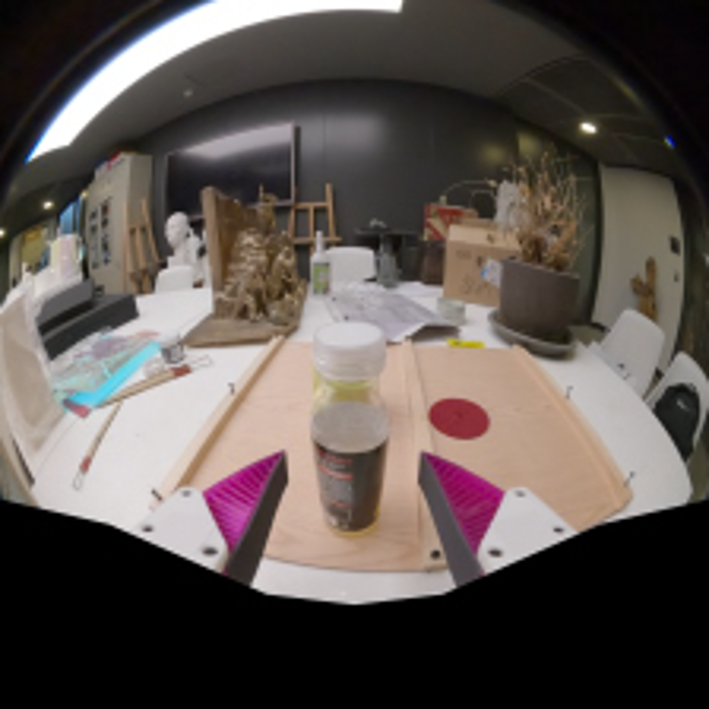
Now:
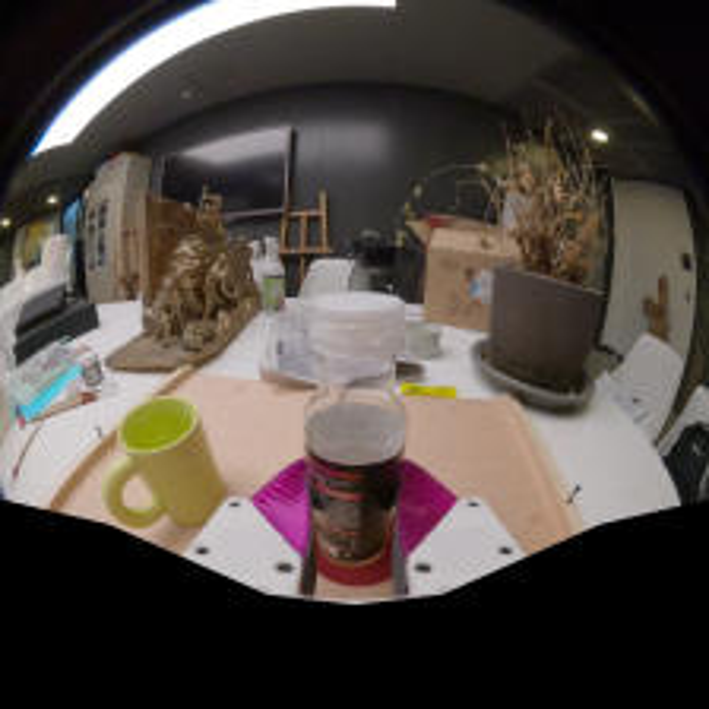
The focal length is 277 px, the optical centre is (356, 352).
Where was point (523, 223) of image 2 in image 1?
[523, 229]
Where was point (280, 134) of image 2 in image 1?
[284, 130]
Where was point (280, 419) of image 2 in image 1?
hidden
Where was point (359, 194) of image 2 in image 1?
[362, 185]
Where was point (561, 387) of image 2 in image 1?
[554, 339]
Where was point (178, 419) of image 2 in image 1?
hidden
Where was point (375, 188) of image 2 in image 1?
[377, 179]
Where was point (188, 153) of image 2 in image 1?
[191, 150]
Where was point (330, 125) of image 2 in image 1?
[332, 120]
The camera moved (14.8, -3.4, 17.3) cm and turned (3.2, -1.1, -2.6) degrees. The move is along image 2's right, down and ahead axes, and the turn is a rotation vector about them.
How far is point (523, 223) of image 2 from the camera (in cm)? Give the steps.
In image 1: (523, 229)
Lens distortion: too large to triangulate
Depth ≈ 36.2 cm
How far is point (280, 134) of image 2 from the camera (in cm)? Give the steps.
In image 1: (284, 130)
Lens distortion: too large to triangulate
Depth ≈ 183.6 cm
